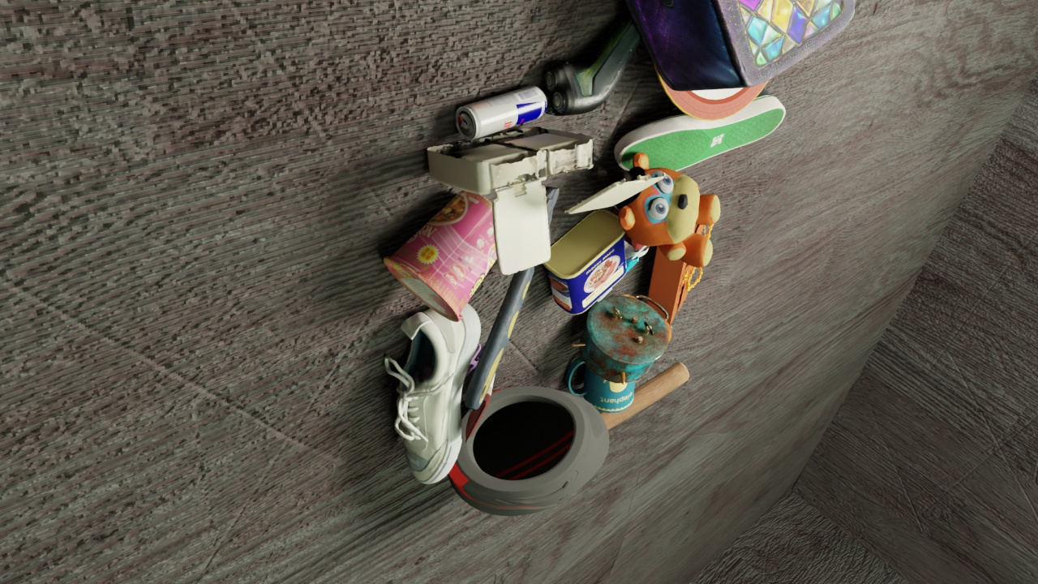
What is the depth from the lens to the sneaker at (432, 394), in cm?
86.0
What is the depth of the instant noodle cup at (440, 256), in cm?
75.0
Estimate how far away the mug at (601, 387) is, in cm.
117.5
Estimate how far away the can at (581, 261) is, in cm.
97.1
